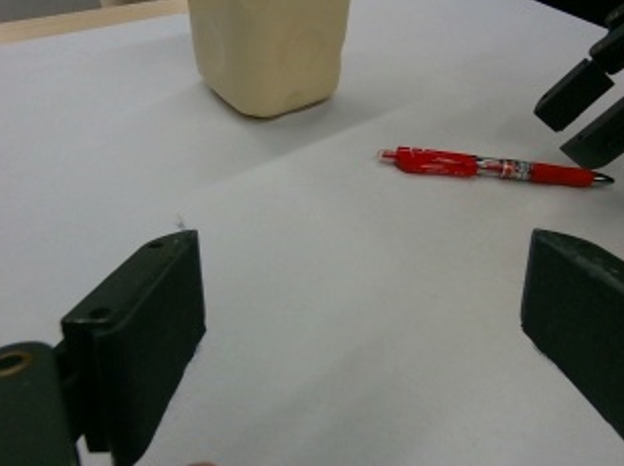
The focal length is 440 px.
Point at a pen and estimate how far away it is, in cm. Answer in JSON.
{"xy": [417, 160], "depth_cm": 26.8}
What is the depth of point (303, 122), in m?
0.30
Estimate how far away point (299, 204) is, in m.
0.24
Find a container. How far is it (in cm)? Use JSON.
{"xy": [267, 25], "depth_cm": 24.3}
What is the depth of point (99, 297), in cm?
7.1
